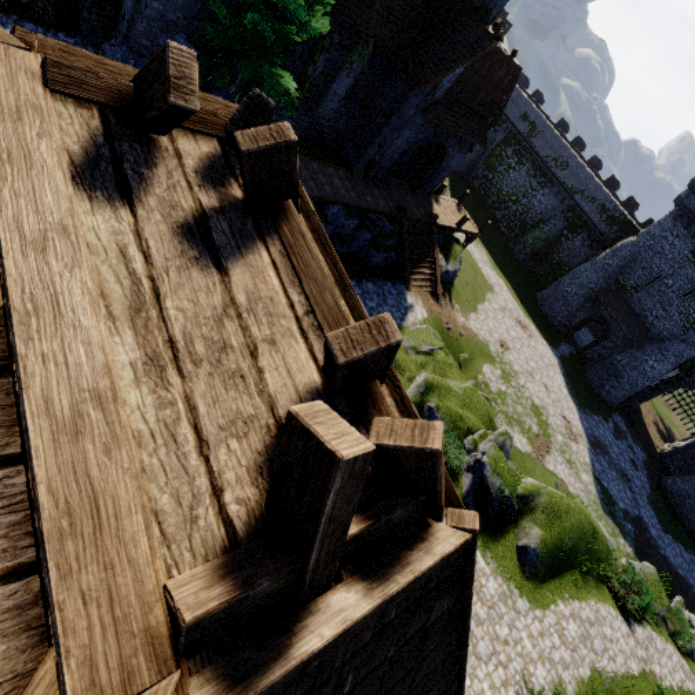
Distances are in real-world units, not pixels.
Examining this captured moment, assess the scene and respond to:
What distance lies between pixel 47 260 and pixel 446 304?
27828 millimetres

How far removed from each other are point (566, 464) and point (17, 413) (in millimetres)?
32081

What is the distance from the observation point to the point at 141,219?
6.67 ft

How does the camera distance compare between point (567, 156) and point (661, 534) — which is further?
point (567, 156)

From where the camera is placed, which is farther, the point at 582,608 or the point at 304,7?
the point at 582,608

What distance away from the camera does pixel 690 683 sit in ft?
67.2

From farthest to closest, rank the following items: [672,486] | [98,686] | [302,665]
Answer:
[672,486] > [302,665] > [98,686]

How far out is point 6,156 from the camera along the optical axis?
1.75m

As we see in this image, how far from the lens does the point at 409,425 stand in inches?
72.6

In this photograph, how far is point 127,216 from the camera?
2.00 m

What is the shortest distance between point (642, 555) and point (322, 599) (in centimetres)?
3538

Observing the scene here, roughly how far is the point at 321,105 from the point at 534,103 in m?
37.5

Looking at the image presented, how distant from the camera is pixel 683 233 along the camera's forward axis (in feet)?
112

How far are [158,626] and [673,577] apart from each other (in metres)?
38.9

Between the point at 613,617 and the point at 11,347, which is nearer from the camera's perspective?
the point at 11,347

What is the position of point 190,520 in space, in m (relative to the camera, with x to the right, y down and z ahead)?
(-0.50, 0.56, 1.50)

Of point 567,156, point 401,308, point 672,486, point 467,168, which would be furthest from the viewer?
point 467,168

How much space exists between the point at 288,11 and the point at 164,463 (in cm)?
1776

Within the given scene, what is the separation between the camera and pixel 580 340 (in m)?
44.0

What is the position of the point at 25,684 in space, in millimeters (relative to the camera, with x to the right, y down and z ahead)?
(-760, 794, 1144)

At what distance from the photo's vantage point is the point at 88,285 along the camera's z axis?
1.70 m

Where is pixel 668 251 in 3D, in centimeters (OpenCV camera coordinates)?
(2684, -809, 3502)

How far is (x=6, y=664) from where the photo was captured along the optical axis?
1.14m
